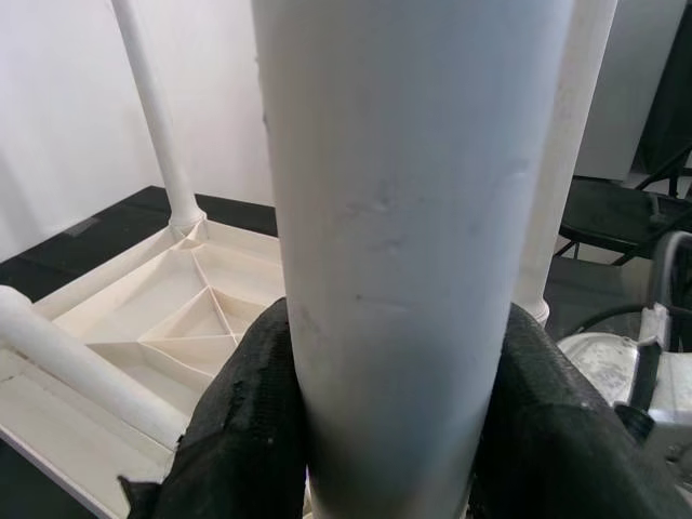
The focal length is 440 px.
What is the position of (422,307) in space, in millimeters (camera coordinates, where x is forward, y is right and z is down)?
(52, 9, 6)

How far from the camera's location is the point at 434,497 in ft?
0.214

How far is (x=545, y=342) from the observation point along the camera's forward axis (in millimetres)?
67

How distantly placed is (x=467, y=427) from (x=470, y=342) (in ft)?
0.048

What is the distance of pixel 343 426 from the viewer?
6.0 cm

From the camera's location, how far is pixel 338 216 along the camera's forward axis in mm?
52

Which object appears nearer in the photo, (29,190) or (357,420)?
(357,420)

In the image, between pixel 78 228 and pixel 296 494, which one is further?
pixel 78 228

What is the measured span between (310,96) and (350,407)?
40 millimetres

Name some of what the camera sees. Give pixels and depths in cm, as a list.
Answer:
- leg (411, 215): 5.0 cm

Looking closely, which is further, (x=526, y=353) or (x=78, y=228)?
(x=78, y=228)

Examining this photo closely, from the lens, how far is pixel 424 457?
0.061 metres

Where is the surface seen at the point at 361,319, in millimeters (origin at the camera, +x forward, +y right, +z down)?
(53, 1, 7)

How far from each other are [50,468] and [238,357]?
386 mm

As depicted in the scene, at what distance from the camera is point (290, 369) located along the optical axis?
2.62 inches

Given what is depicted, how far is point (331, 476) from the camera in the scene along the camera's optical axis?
67 millimetres

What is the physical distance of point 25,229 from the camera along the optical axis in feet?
2.277
